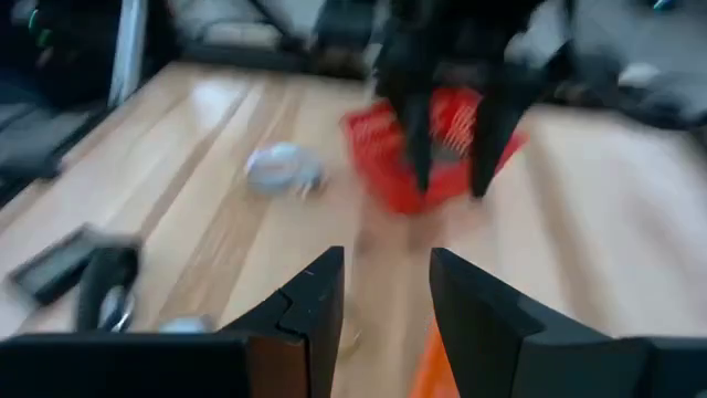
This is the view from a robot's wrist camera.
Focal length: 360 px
Operator: How far off is the spot at pixel (105, 45) from whoever took this picture? [cm]
Robot: 55.4 cm
Operator: How far off is the spot at pixel (633, 220) from whoever took this picture? [cm]
Robot: 35.2 cm
Operator: How far off is the spot at pixel (54, 111) from whoever took this picture? [cm]
Robot: 45.1 cm
Operator: How far off is the spot at pixel (405, 262) from whoever took this picture? [cm]
Robot: 30.4 cm
Operator: How far off is the spot at pixel (70, 138) from whoever took this picture? [cm]
Robot: 39.7 cm
Operator: How far off is the spot at pixel (349, 376) from whoever took this picture? [cm]
Robot: 23.6 cm
